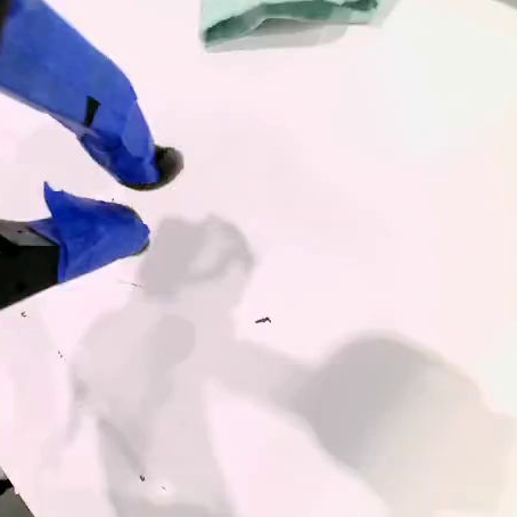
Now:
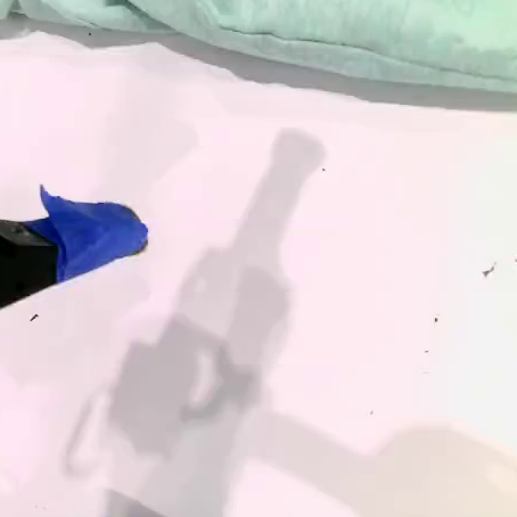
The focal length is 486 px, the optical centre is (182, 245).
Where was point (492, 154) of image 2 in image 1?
out of view
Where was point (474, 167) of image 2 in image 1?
out of view
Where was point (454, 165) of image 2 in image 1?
out of view
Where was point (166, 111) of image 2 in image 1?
out of view
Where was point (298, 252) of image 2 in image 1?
out of view
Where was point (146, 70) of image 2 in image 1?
out of view
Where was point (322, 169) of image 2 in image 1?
out of view
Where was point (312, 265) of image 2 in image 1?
out of view
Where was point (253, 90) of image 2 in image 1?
out of view
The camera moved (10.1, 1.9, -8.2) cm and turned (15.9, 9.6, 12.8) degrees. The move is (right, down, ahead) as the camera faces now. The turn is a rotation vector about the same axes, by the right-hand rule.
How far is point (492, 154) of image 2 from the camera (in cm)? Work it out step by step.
In image 1: out of view, so can't triangulate
Depth ≈ 16.4 cm
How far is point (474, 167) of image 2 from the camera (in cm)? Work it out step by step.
In image 1: out of view, so can't triangulate
Depth ≈ 16.6 cm
